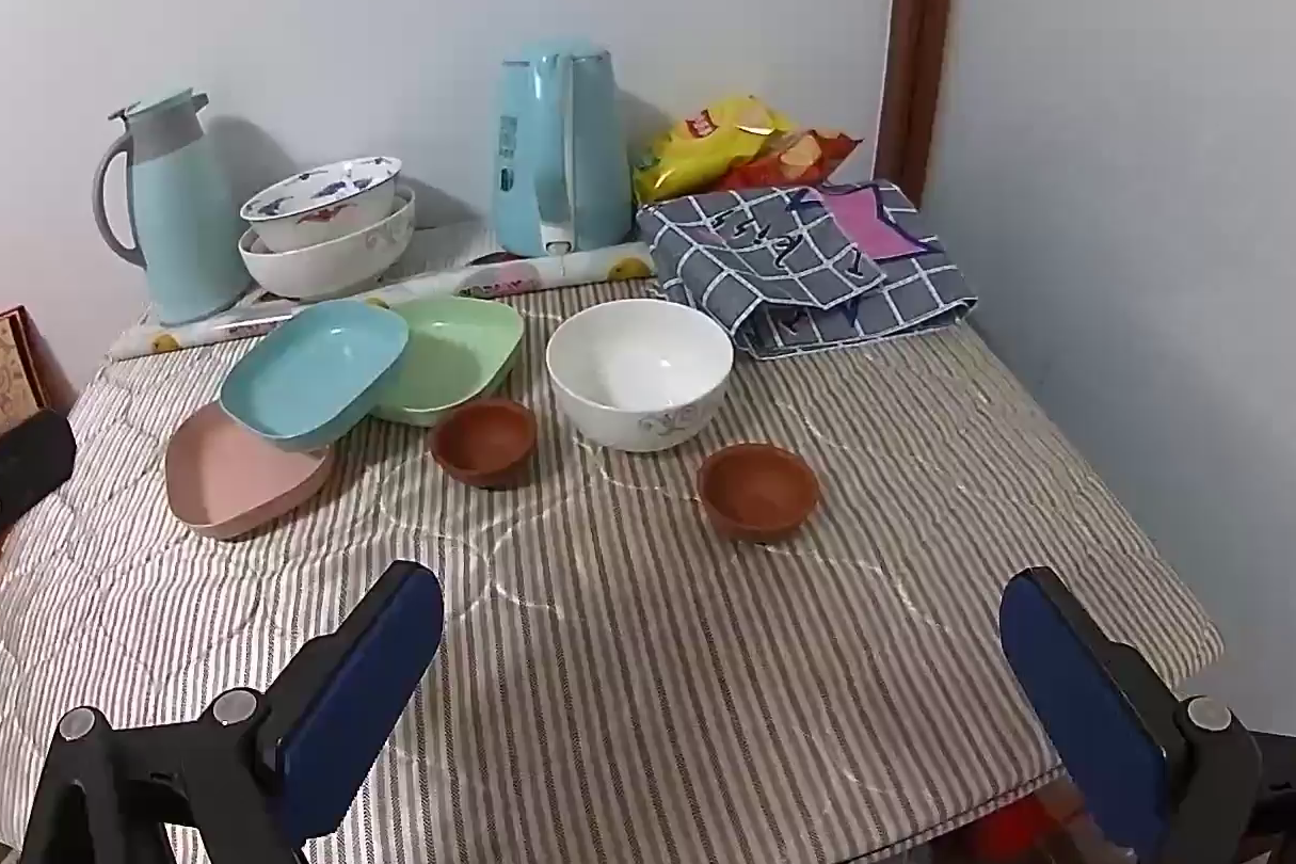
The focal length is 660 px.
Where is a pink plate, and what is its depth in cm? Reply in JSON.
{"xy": [226, 479], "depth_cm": 37.6}
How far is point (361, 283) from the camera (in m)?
0.549
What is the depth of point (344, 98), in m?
0.588
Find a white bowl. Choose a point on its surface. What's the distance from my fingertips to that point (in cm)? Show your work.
Where the fingertips would meet: pixel (728, 561), depth ≈ 12.9 cm
White bowl: pixel (641, 372), depth ≈ 46.8 cm
Ahead = object depth − fingertip depth = 46.8 − 12.9 = 33.9 cm
Right of the fingertips ≈ -5.9 cm
Down from the fingertips ≈ -4.2 cm
Total distance = √(ahead² + right² + down²) = √(33.9² + (-5.9)² + (-4.2)²) = 34.7 cm
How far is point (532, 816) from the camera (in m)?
0.244
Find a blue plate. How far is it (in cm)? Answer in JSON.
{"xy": [309, 382], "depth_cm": 42.5}
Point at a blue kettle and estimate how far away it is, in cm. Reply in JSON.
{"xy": [563, 180], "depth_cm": 53.0}
